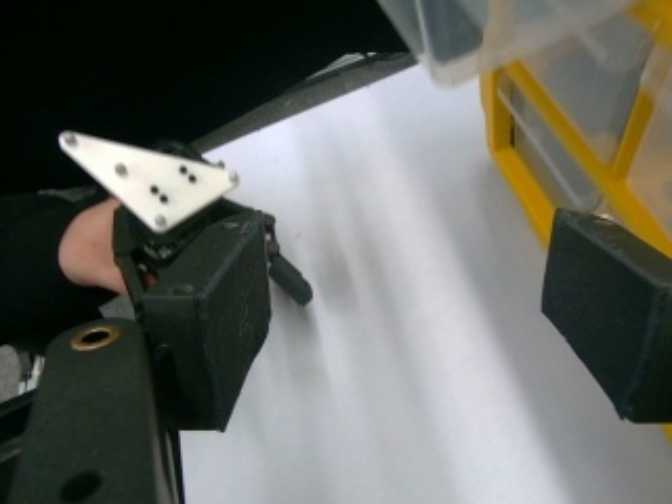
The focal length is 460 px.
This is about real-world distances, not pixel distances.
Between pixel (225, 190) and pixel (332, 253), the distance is 136mm.
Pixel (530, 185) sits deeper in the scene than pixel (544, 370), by 49mm.
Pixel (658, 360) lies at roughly 71mm from the camera.
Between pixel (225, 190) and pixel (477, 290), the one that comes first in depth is pixel (225, 190).
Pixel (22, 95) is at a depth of 1153mm.
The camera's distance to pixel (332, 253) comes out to 399mm.
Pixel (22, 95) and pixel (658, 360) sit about 1403mm from each other.
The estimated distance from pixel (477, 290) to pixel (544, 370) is 74mm.
